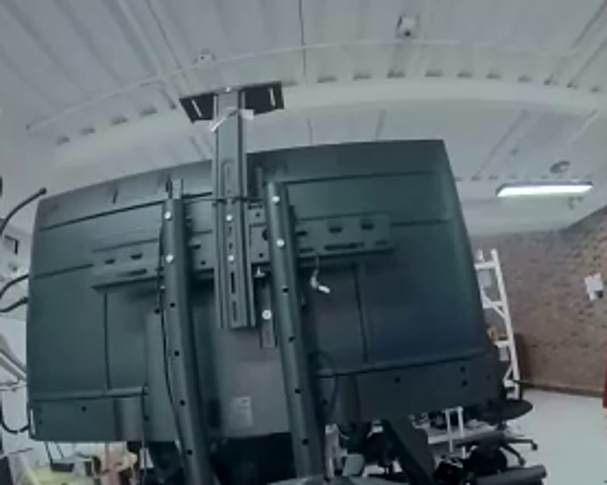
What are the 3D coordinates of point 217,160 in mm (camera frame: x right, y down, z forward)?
(-187, -182, 729)

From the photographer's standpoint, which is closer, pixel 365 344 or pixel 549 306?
pixel 365 344

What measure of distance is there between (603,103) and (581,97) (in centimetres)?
24.6

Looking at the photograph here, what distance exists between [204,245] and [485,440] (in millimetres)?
1412

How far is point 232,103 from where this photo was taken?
78.2cm

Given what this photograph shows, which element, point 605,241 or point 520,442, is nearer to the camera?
point 520,442

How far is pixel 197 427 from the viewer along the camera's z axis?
1.633 feet

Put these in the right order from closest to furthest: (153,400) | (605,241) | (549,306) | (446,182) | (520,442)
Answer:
(153,400), (446,182), (520,442), (605,241), (549,306)

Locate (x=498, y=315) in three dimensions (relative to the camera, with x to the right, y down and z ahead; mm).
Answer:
(2155, 732, 3200)

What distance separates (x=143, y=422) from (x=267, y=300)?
1.232 feet

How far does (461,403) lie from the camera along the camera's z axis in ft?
1.868

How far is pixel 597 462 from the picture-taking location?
62.92 inches

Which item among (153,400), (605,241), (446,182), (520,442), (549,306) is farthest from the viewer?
(549,306)

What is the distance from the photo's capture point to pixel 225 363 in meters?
0.623

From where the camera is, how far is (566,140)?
2.731 meters

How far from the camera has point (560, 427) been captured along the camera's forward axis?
2.474m

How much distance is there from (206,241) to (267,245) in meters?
0.128

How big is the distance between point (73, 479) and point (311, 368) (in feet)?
4.913

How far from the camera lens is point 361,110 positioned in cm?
233.9

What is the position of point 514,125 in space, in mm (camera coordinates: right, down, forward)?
(1799, -1107, 2598)

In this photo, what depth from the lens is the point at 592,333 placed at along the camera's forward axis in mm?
3233

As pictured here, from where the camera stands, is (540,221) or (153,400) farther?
(540,221)

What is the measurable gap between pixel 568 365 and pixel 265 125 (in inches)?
187.91
